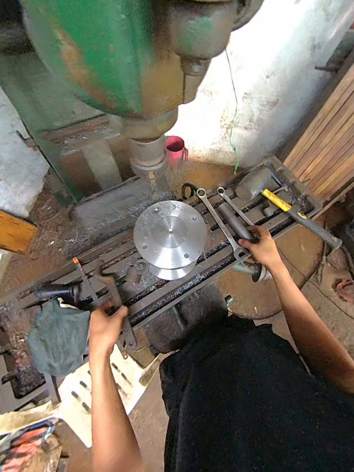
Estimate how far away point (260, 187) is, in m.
0.586
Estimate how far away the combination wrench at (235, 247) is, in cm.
61.9
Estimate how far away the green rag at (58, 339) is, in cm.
47.2
